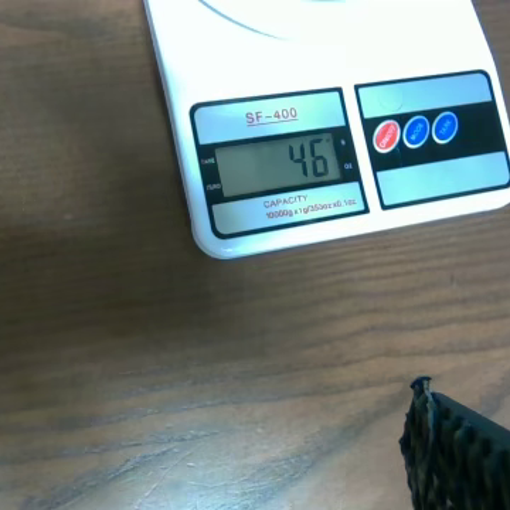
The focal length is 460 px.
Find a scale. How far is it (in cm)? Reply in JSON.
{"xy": [343, 129], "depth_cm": 19.4}
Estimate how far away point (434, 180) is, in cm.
19.9
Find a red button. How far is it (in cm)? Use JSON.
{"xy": [387, 136], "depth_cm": 19.7}
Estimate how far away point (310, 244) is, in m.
0.201
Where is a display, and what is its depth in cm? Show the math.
Location: (292, 162)
Edge pixels: (219, 172), (334, 155)
Span in pixels = sqrt((334 - 219)^2 + (172 - 155)^2) = 116 px
Actual span: about 5.0 cm
Depth = focal length * actual span / span in pixels = 460 * 5.0 / 116 = 19.8 cm
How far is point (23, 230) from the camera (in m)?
0.185
